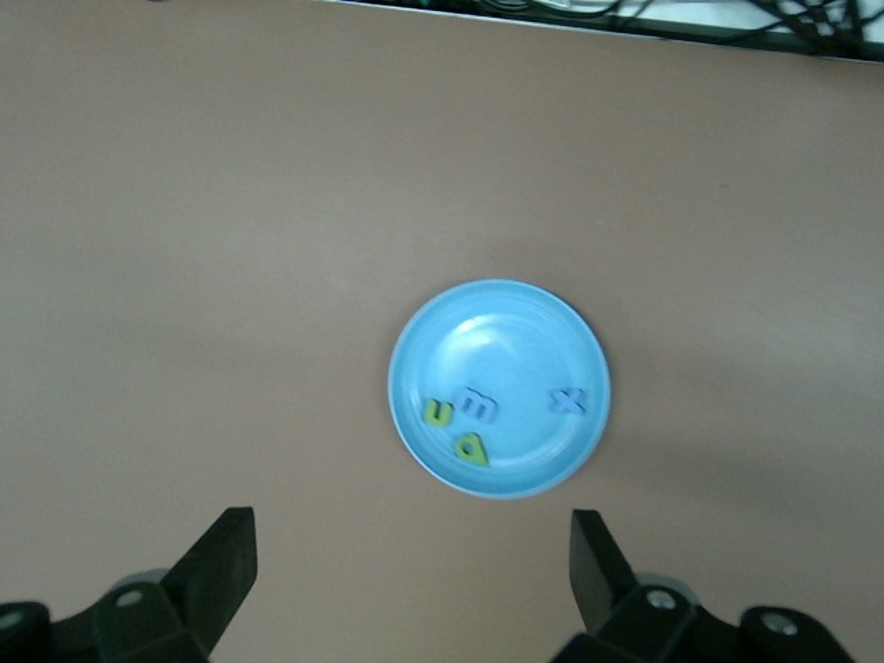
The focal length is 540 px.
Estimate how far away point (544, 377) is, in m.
0.498
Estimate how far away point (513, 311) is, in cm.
49.7
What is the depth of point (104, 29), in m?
0.560
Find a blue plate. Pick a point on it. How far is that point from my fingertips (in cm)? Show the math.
Where the fingertips would meet: at (412, 539), depth ≈ 16.4 cm
Blue plate: at (499, 387), depth ≈ 50.7 cm
Ahead = object depth − fingertip depth = 50.7 − 16.4 = 34.3 cm
Right of the fingertips ≈ 6.0 cm
Down from the fingertips ≈ -1.5 cm
Distance = √(ahead² + right² + down²) = √(34.3² + 6.0² + (-1.5)²) = 34.9 cm
